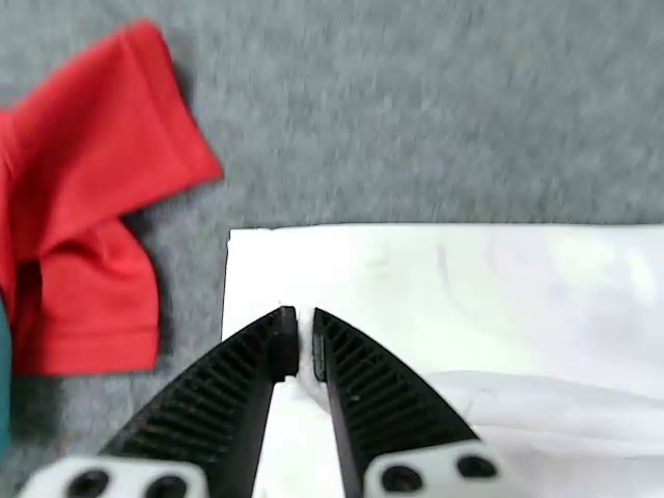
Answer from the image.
<question>At what distance from the camera does pixel x=480, y=85 appear in mm? Answer in JSON.</question>
<answer>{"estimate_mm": 246}</answer>
<question>Quick one: depth of pixel x=509, y=299 in mm? Answer in JSON.</question>
<answer>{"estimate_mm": 220}</answer>
<question>Q: distance between pixel x=480, y=85 and pixel x=353, y=422 in mm? Answer in JSON.</question>
<answer>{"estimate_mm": 210}</answer>
<question>Is it the case that pixel x=353, y=422 is closer to the camera than pixel x=37, y=139? Answer in JSON.</question>
<answer>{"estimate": true}</answer>
<question>Camera distance of pixel x=83, y=255 in mm? Answer in JSON.</question>
<answer>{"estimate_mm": 222}</answer>
